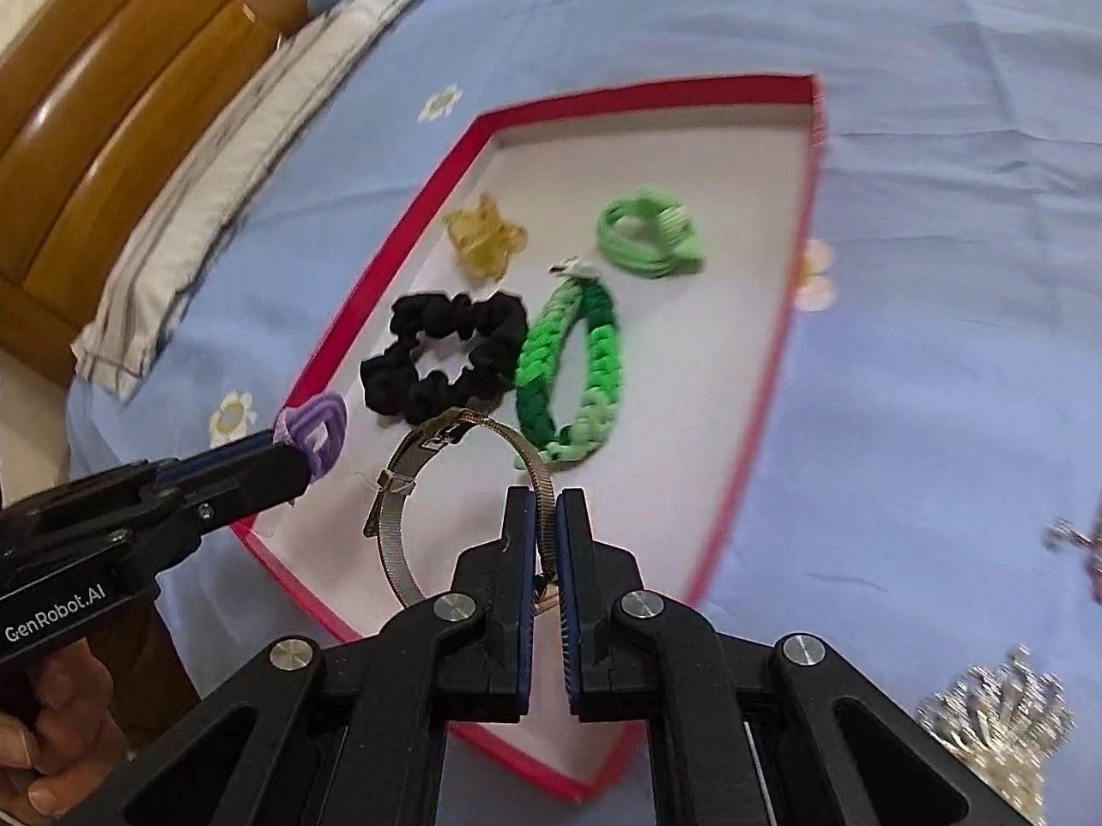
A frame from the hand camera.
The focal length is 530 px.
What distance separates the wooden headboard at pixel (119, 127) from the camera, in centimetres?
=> Roughly 65.9 centimetres from the viewpoint.
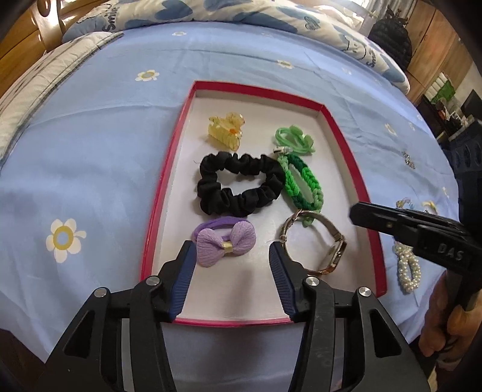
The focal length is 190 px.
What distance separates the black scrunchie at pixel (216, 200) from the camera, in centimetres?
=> Roughly 14.8 centimetres from the viewpoint.
